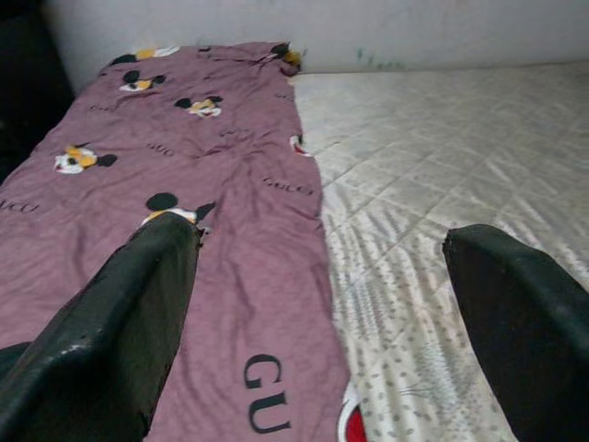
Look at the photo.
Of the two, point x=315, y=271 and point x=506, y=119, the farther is point x=506, y=119.
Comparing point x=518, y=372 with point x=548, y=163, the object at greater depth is point x=548, y=163.
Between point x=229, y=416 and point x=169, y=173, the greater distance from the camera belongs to point x=169, y=173.
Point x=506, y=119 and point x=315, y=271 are 77.1 centimetres apart.
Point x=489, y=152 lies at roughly 85.5 centimetres from the camera.
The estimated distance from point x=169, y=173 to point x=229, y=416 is 51.9 centimetres.
